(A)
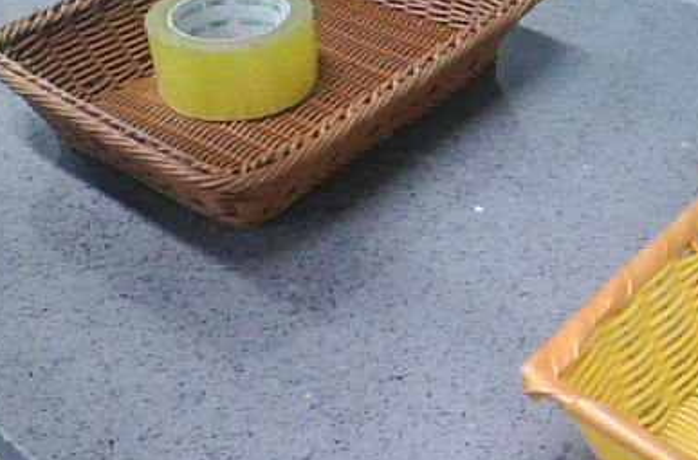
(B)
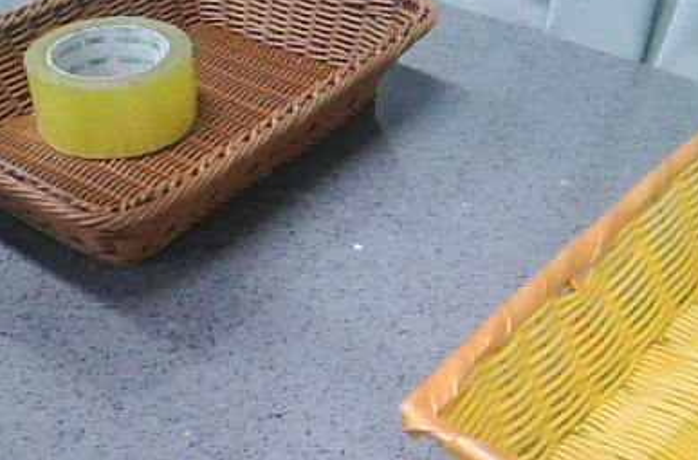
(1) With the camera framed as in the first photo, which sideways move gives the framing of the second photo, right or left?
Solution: right
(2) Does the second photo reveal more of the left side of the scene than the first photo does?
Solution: no
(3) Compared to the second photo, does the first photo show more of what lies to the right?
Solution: no
